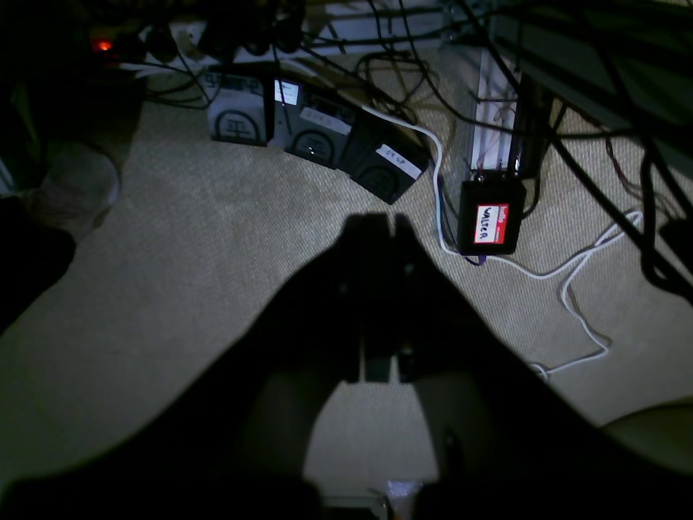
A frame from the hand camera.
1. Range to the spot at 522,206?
57.7 centimeters.
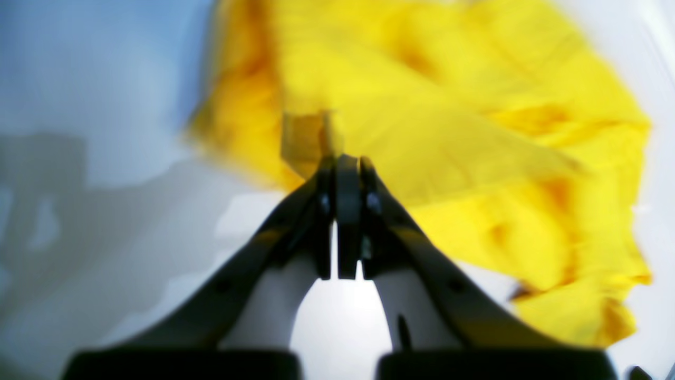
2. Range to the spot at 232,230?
23.5 centimeters.
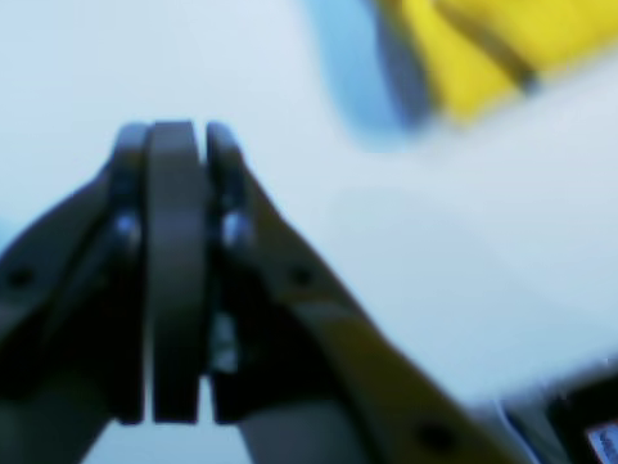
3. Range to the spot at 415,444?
6.6 centimeters.
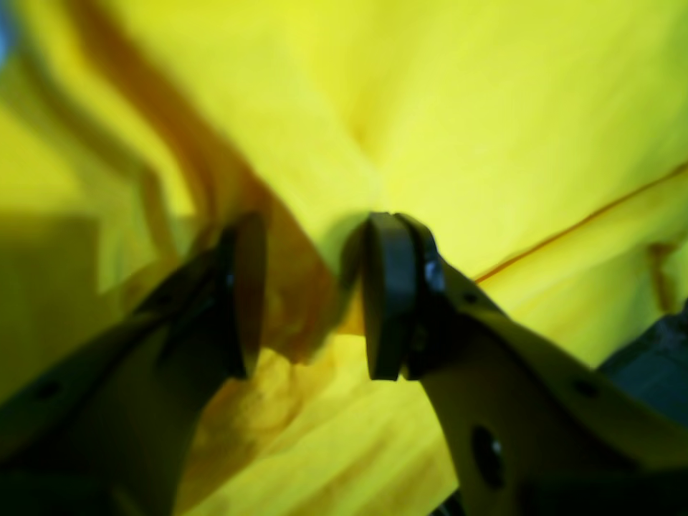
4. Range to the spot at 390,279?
9.0 centimeters.
